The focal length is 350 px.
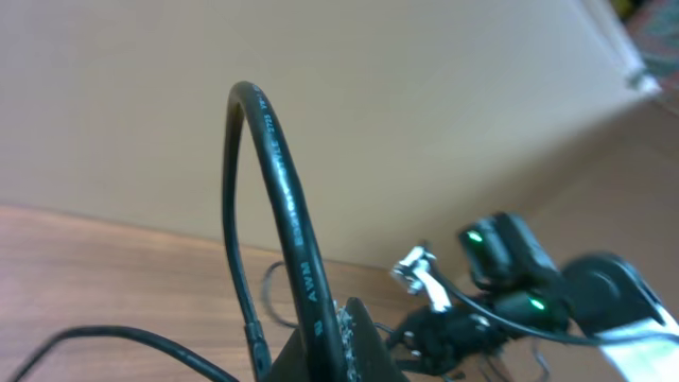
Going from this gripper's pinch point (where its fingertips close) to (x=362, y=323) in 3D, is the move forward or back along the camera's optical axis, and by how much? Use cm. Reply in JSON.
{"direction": "back", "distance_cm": 2.0}

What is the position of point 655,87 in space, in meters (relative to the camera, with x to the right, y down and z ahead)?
(0.765, -0.254, 0.827)

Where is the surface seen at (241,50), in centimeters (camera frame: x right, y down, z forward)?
(-14.3, -20.5, 49.6)

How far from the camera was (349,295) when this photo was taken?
83.5 centimetres

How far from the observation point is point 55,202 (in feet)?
1.86

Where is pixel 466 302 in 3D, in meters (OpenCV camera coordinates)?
(0.133, 0.117, 0.363)

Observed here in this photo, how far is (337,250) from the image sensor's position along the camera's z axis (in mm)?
873

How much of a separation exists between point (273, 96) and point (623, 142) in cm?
90.0

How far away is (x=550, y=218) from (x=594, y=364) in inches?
14.91

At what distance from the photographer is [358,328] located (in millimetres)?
73

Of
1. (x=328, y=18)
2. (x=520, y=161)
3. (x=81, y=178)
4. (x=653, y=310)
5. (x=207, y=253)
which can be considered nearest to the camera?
(x=653, y=310)

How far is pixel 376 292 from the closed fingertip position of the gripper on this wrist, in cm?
84.3

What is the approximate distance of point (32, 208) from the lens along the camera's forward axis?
0.56 m

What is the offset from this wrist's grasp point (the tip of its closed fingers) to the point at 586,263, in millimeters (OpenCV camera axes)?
(221, 30, 209)

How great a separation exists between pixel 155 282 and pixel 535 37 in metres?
0.82

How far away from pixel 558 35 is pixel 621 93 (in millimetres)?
300

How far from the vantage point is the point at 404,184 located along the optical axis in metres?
0.79

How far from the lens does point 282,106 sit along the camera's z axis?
0.57 m

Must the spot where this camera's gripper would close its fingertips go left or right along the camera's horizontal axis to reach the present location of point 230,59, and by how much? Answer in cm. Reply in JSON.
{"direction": "left", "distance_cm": 15.8}

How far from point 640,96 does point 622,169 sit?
0.18m

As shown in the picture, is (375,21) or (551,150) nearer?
(375,21)

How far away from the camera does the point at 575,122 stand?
0.82 m

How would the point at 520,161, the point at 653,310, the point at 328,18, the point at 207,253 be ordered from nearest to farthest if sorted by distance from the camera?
the point at 653,310 → the point at 328,18 → the point at 207,253 → the point at 520,161

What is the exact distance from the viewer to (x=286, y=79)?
544mm

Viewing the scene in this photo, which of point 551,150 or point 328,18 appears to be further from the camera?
point 551,150

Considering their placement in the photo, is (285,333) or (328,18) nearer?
(328,18)

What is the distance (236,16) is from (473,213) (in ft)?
2.47
